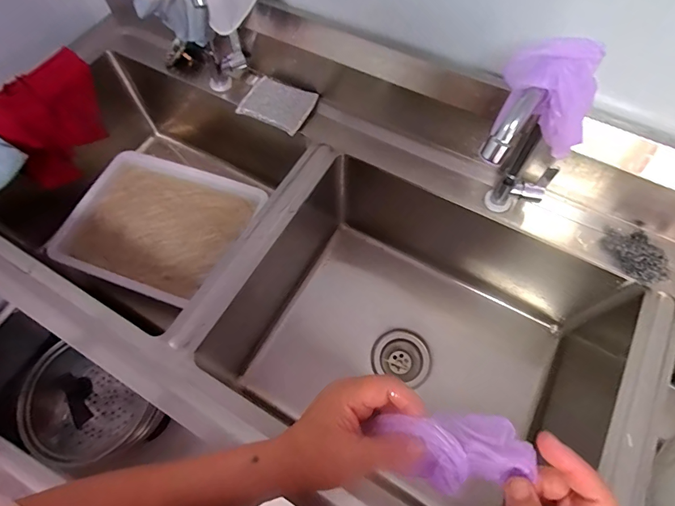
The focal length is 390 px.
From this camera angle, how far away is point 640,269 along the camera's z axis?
0.546m

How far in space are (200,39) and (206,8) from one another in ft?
0.283

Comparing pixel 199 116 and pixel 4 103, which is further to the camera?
pixel 199 116

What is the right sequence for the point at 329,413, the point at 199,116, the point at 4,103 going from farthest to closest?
the point at 199,116 > the point at 4,103 > the point at 329,413

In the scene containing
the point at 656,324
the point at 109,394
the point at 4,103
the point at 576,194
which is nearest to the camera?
the point at 656,324

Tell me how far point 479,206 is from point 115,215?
712mm

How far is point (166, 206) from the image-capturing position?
0.813 metres

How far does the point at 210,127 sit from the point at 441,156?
64.9 cm

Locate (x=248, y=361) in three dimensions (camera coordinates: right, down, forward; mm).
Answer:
(-170, 207, 753)

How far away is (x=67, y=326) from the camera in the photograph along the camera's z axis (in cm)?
57.0

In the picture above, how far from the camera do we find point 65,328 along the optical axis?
572 millimetres

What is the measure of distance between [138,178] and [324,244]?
0.430m

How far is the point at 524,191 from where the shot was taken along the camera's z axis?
583 mm

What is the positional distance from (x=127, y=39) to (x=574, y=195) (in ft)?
2.981

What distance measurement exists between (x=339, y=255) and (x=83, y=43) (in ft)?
2.236

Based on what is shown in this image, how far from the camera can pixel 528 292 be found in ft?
2.447

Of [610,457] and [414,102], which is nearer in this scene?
[610,457]

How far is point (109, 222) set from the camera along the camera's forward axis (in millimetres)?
816

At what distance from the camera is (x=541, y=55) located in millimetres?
340

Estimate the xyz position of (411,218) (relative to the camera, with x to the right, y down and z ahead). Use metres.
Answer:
(0.160, -0.076, 0.855)

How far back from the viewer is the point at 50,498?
27.9 cm

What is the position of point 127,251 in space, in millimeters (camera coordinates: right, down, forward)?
(-411, -4, 772)

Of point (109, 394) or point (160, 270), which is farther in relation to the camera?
point (109, 394)
